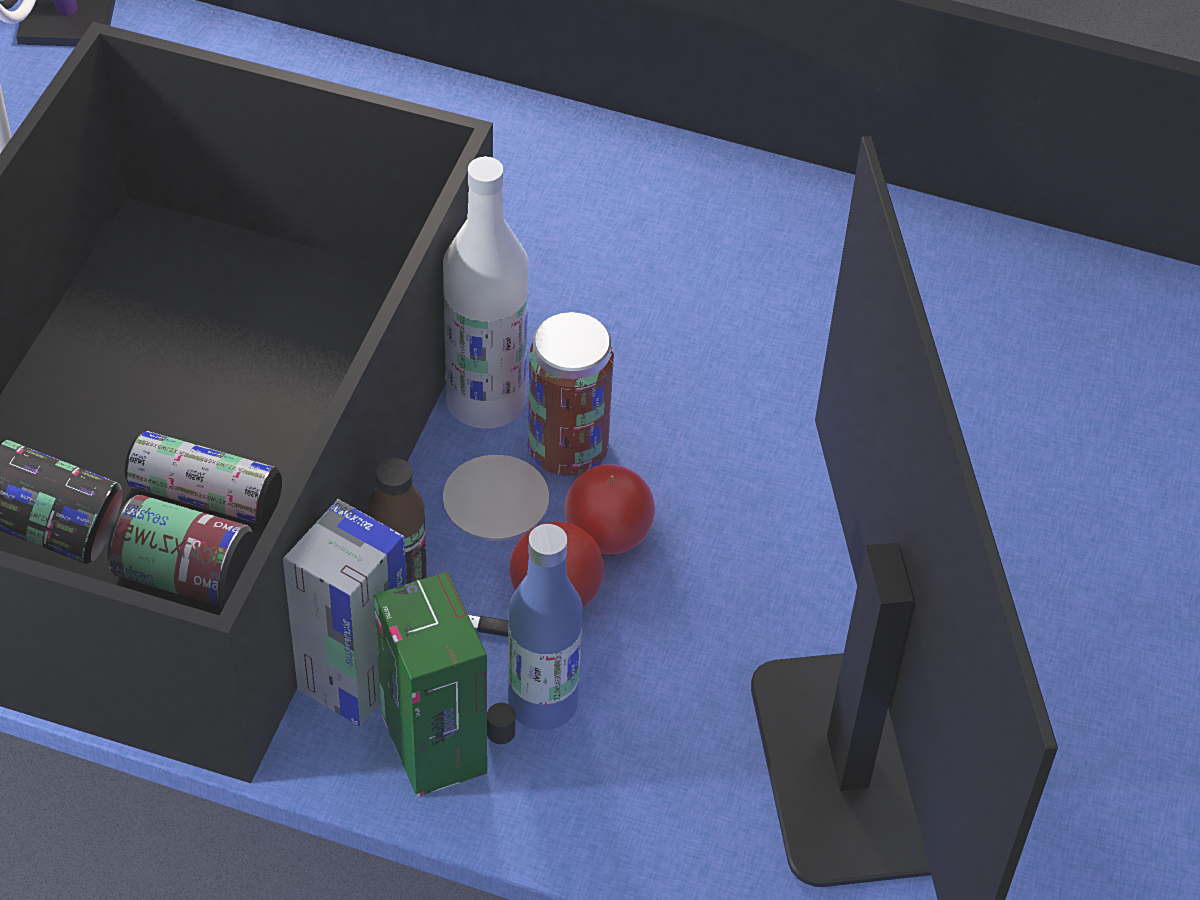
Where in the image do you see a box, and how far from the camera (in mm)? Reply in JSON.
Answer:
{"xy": [341, 607], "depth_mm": 1896}

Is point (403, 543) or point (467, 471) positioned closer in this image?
point (403, 543)

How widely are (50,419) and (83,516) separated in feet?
0.842

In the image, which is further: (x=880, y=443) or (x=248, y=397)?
(x=248, y=397)

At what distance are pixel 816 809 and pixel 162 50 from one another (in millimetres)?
928

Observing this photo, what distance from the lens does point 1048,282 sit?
2.380 m

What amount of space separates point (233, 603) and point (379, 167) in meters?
0.575

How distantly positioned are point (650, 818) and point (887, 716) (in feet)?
0.743

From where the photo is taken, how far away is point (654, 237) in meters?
2.400

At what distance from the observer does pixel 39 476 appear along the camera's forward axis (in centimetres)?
199.7

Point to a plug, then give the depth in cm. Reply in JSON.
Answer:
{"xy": [490, 625], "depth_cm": 208.5}

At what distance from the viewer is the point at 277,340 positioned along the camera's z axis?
2292 millimetres

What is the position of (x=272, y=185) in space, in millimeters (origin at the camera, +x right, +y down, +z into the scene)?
(-319, -258, 2321)

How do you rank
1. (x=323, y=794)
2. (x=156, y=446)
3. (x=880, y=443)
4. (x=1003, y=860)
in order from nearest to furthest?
(x=1003, y=860), (x=880, y=443), (x=323, y=794), (x=156, y=446)

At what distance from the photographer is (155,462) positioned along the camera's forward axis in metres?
2.130

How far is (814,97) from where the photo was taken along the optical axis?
2407 millimetres

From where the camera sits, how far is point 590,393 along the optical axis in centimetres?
211.2

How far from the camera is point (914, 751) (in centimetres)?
182.8

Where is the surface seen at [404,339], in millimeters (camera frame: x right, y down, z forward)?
(-171, -97, 2082)
